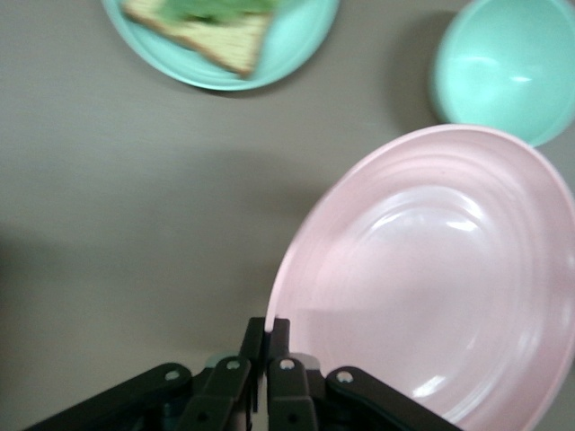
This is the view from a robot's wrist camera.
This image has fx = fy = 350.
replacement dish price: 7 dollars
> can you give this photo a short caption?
a black gripper holds the rim of a pink plate above a grey surface with mint green dishes.
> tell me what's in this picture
a black gripper is pinching the edge of a pale pink plate, with a mint plate holding bread and something green, plus a mint bowl, on a grey surface.
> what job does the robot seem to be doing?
picking up or placing a dish
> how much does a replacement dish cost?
7 dollars
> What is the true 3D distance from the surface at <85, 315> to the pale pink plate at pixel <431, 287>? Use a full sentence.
The surface at <85, 315> and the pale pink plate at pixel <431, 287> are 33.2 cm apart.
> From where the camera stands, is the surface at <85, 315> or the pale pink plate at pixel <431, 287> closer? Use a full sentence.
For the surface at <85, 315> versus the pale pink plate at pixel <431, 287>, closer to the camera is the pale pink plate at pixel <431, 287>.
